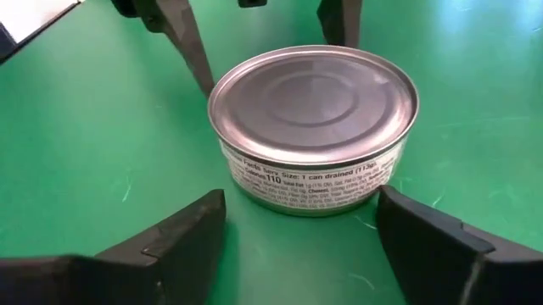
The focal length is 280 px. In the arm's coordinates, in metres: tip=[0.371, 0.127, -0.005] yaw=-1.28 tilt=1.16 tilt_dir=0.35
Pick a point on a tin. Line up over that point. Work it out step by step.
Tin: pixel (314, 127)
Spot straight below the gripper: (300, 200)
Gap right in the picture: about 0.007 m
Gap up in the picture: about 0.009 m
Picture right, in the arm's axes = (cos(yaw), sin(yaw)) = (cos(-1.28), sin(-1.28)) = (0.287, -0.958)
Picture up, in the arm's axes = (-sin(yaw), cos(yaw)) = (0.958, 0.287)
Move = gap right * picture right + gap up * picture up = 0.007 * (0.287, -0.958) + 0.009 * (0.958, 0.287) = (0.011, -0.004) m
Goal = tip + move = (0.371, 0.127) + (0.011, -0.004) = (0.382, 0.123) m
Length of the move = sqrt(0.011^2 + (-0.004)^2) = 0.012 m
Lined up before moving (within 0.02 m)? 0.012 < 0.02, so yes
